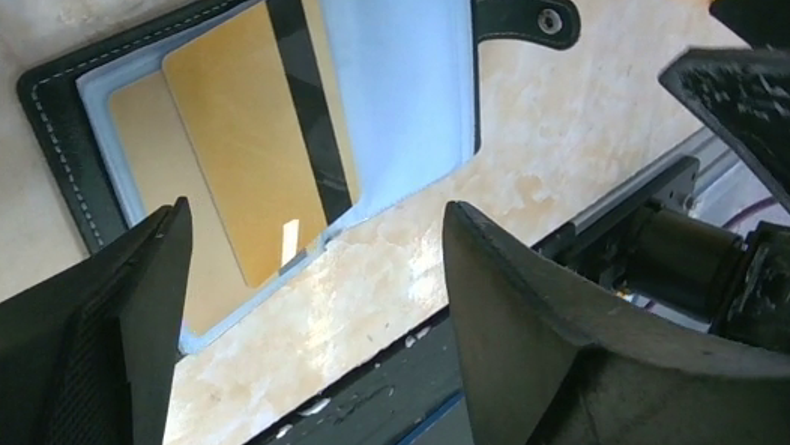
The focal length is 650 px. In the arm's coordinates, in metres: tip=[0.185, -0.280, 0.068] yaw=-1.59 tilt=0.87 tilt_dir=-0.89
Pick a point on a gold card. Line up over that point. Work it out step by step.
Gold card: at (250, 74)
Spot straight below the gripper: (203, 158)
Error right in the image ≈ 0.017 m
Error up in the image ≈ 0.021 m
Image right, in the arm's axes = (cos(yaw), sin(yaw)) = (cos(-1.59), sin(-1.59)) = (-0.019, -1.000)
Image up, in the arm's axes = (-sin(yaw), cos(yaw)) = (1.000, -0.019)
Move = error right × image right + error up × image up = 0.017 × (-0.019, -1.000) + 0.021 × (1.000, -0.019) = (0.021, -0.017) m
Target = tip + move = (0.185, -0.280) + (0.021, -0.017) = (0.206, -0.297) m
Distance to move = √(0.021² + (-0.017)²) = 0.027 m
Lined up to begin with (within 0.02 m)? 0.027 ≥ 0.02, so no
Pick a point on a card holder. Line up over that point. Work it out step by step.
Card holder: at (404, 12)
Spot straight below the gripper: (203, 158)
Error right in the image ≈ 0.079 m
Error up in the image ≈ 0.032 m
Image right, in the arm's axes = (cos(yaw), sin(yaw)) = (cos(-1.59), sin(-1.59)) = (-0.019, -1.000)
Image up, in the arm's axes = (-sin(yaw), cos(yaw)) = (1.000, -0.019)
Move = error right × image right + error up × image up = 0.079 × (-0.019, -1.000) + 0.032 × (1.000, -0.019) = (0.030, -0.080) m
Target = tip + move = (0.185, -0.280) + (0.030, -0.080) = (0.215, -0.360) m
Distance to move = √(0.030² + (-0.080)²) = 0.085 m
Lined up to begin with (within 0.02 m)? 0.085 ≥ 0.02, so no
